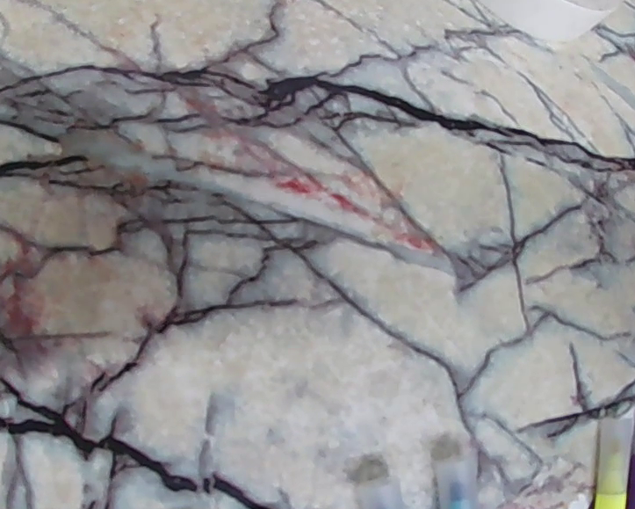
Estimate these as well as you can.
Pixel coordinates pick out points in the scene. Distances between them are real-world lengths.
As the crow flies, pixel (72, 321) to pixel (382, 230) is 117 millimetres.
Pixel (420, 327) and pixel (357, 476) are 60 millimetres apart.
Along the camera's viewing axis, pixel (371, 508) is 196 millimetres out.
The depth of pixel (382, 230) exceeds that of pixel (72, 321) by 42 millimetres.
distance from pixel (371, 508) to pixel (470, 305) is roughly 88 millimetres
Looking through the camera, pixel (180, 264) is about 197 millimetres away.
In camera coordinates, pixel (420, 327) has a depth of 220 millimetres.
